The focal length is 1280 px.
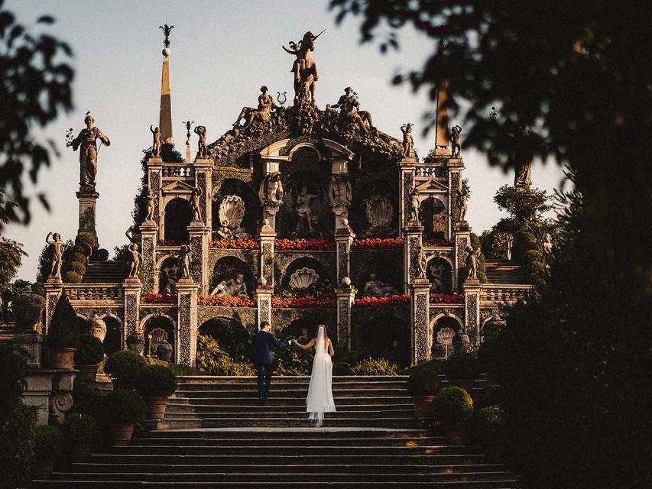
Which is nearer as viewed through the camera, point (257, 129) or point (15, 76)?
point (15, 76)

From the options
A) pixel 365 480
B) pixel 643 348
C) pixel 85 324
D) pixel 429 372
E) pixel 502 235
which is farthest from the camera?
pixel 502 235

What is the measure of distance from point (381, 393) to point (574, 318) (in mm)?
15515

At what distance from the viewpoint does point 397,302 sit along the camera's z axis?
42.5 metres

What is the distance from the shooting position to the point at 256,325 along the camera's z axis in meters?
42.7

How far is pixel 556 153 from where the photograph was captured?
10.6 meters

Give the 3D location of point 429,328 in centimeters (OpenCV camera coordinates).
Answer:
(334, 273, 4136)

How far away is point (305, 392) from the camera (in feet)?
109

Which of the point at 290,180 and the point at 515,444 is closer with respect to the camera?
the point at 515,444

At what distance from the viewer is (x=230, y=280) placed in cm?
4434

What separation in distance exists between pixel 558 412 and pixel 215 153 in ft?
93.7

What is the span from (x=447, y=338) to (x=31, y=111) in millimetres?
32047

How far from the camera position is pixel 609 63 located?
9918mm

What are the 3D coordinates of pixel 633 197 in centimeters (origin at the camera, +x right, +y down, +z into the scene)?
(232, -36, 969)

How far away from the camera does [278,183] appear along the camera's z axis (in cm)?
4601

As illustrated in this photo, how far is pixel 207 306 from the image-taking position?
42611mm

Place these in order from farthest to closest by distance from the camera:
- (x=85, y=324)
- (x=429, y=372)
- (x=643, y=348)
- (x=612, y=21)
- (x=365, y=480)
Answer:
(x=85, y=324)
(x=429, y=372)
(x=365, y=480)
(x=643, y=348)
(x=612, y=21)

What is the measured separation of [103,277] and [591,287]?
28.9 m

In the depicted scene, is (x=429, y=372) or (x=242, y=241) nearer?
(x=429, y=372)

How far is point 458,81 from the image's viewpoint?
10.4 meters

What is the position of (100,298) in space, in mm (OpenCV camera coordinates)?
(-7372, 1762, 41663)

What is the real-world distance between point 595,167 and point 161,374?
19.5m

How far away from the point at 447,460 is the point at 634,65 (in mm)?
16639
